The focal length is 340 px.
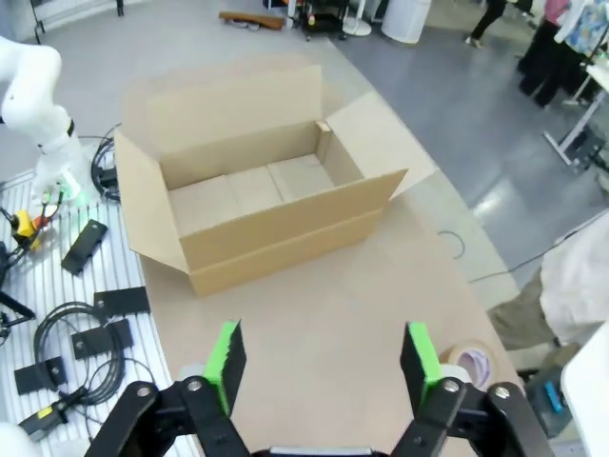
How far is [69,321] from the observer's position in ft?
2.11

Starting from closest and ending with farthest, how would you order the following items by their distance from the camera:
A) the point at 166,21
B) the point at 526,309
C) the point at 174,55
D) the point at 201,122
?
1. the point at 201,122
2. the point at 526,309
3. the point at 174,55
4. the point at 166,21

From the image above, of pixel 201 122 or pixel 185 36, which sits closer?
pixel 201 122

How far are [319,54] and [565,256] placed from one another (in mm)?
2548

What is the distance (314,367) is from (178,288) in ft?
0.90

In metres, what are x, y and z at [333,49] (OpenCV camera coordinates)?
(0.250, -1.652, 2.738)

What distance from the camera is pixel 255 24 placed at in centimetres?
281.2

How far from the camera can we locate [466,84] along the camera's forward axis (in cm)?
282.7

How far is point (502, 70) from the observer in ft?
10.48

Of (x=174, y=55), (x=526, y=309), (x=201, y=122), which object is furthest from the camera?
(x=174, y=55)

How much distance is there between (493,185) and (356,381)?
82.85 inches

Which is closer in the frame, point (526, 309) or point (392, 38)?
point (526, 309)

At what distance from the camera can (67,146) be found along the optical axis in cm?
70.6

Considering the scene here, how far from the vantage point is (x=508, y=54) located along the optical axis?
11.626 ft

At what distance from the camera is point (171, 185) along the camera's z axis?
67.7cm

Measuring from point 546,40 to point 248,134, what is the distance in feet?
11.54

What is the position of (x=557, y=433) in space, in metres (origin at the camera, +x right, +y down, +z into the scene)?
(1.015, 0.796, 0.948)

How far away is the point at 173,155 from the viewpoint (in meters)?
0.61

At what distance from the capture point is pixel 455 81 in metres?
2.81

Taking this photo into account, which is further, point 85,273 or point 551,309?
point 551,309

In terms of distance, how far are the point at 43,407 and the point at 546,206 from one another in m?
2.96

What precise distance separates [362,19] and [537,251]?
287.0 centimetres

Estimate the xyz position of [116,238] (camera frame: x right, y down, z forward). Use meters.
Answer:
(-0.472, 0.006, 0.775)
